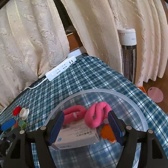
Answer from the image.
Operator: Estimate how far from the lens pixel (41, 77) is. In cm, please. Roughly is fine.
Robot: ~46 cm
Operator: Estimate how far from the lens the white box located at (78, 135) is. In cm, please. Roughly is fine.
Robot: ~12 cm
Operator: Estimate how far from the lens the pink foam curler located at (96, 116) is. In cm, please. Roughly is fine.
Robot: ~12 cm
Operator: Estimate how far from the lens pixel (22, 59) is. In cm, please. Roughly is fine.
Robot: ~32 cm
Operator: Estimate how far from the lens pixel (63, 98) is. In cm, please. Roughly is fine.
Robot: ~26 cm
